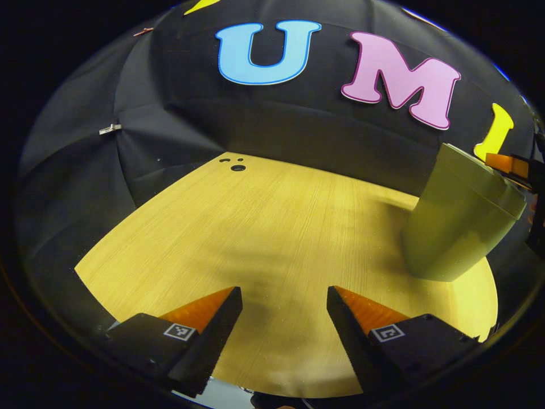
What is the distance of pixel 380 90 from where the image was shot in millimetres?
349

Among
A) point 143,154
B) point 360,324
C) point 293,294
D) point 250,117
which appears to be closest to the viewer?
point 360,324

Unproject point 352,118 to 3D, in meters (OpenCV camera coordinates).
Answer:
(0.234, -0.294, 0.452)

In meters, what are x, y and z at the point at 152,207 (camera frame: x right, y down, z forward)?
(-0.331, 0.006, 0.425)

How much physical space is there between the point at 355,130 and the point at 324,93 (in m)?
0.16

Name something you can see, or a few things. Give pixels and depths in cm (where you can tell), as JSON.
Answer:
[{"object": "bin", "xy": [457, 221]}, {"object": "tabletop", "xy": [270, 227], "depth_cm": 40.2}]

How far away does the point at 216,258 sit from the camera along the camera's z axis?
315 mm

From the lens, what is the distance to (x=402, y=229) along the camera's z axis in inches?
15.74

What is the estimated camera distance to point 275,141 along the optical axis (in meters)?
0.61

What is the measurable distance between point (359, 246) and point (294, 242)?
0.486ft

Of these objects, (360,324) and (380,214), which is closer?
(360,324)

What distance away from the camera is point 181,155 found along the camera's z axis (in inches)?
28.18

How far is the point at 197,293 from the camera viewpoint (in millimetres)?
247

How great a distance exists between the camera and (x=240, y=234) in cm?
37.8

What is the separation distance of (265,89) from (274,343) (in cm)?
69.0

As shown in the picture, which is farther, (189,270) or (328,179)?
(328,179)

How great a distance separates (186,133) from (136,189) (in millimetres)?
369

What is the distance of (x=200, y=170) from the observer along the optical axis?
0.63 metres
